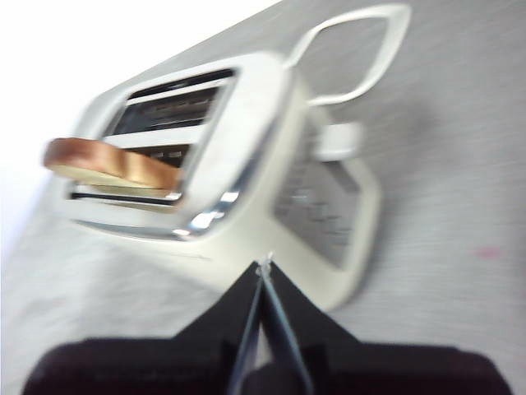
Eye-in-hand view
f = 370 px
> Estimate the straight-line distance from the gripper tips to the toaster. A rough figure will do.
10 cm
